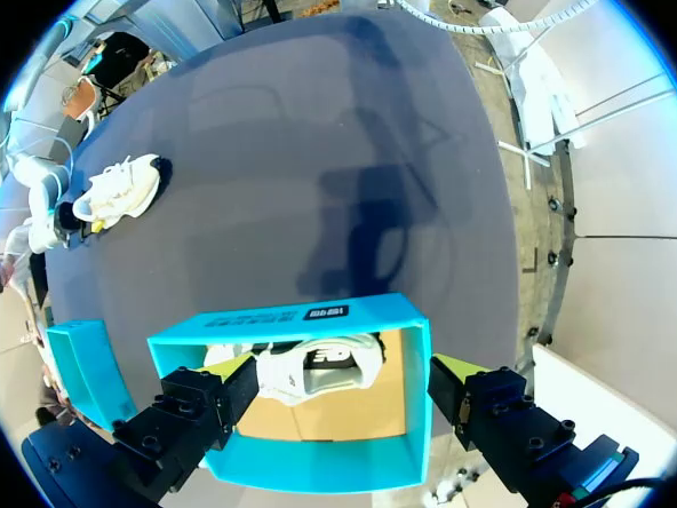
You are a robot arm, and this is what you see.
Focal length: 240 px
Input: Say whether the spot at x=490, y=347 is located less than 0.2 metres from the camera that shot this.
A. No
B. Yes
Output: A
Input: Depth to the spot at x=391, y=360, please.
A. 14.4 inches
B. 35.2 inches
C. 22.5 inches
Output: A
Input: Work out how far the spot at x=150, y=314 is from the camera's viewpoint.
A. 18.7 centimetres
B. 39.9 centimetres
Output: B
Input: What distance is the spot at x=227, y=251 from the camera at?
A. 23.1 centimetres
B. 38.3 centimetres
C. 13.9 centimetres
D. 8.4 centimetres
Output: B
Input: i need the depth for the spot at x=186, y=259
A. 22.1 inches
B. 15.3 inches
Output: B
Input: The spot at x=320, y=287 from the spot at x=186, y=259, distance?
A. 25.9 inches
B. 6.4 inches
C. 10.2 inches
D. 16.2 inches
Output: C
